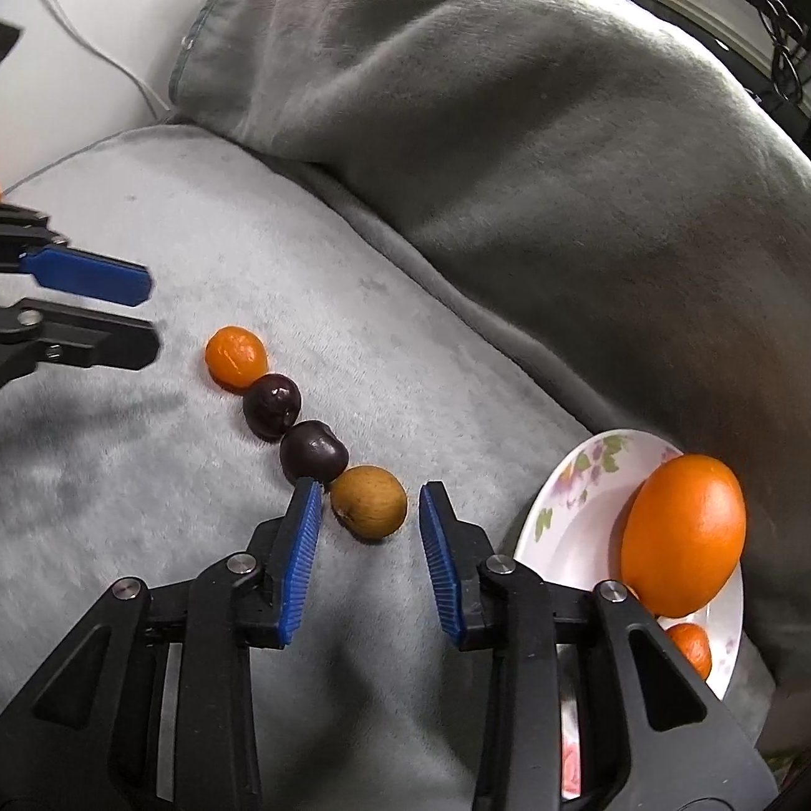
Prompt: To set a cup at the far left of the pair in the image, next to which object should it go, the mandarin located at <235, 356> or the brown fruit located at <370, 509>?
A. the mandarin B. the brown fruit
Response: A. the mandarin

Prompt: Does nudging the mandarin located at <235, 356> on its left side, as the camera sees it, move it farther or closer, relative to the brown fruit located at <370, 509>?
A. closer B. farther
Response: A. closer

